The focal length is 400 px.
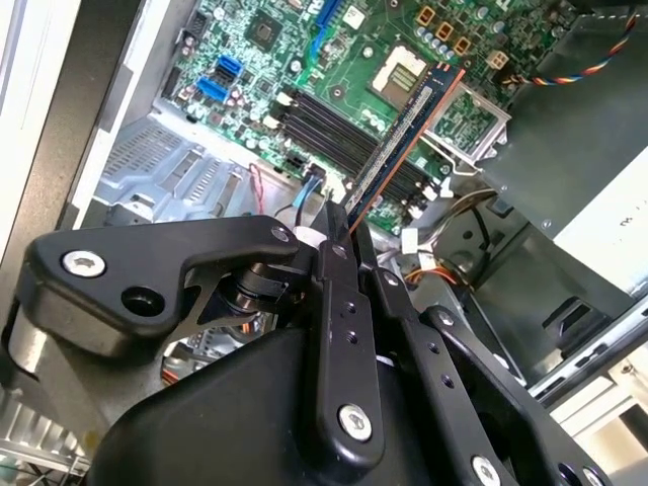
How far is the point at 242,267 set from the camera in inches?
3.87

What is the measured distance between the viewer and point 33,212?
0.199m

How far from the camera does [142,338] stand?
63mm

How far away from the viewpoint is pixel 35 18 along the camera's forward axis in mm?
159

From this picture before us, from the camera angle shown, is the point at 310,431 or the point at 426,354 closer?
the point at 310,431

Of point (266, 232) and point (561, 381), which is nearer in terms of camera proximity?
point (266, 232)

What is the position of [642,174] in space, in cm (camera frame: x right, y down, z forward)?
(17.6, -3.7, 21.8)

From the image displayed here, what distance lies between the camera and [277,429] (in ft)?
0.206

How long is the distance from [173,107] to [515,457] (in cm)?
33.5

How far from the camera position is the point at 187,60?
308 mm

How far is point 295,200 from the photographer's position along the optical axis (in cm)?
35.1

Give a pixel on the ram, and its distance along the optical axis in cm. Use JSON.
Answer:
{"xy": [405, 137], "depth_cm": 13.5}

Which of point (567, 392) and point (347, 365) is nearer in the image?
point (347, 365)

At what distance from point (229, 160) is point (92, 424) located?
0.312 m

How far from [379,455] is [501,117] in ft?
1.051

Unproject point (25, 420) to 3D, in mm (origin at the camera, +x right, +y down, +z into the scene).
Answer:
(-397, 238, 530)

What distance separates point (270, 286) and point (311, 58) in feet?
0.852

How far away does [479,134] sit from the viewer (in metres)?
0.344
